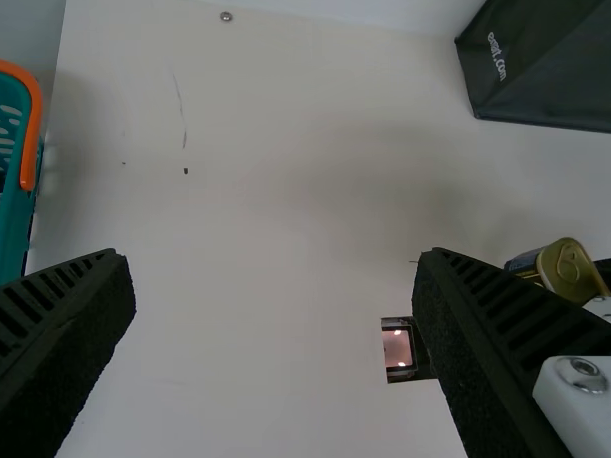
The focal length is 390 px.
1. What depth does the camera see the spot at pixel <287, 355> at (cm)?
35.2 cm
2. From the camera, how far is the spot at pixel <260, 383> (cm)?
33.8 cm
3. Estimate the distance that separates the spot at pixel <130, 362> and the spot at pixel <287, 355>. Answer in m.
0.132 m
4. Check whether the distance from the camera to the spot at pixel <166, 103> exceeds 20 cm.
Yes
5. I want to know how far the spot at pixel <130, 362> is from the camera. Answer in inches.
12.5 in
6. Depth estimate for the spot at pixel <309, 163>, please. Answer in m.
0.422 m
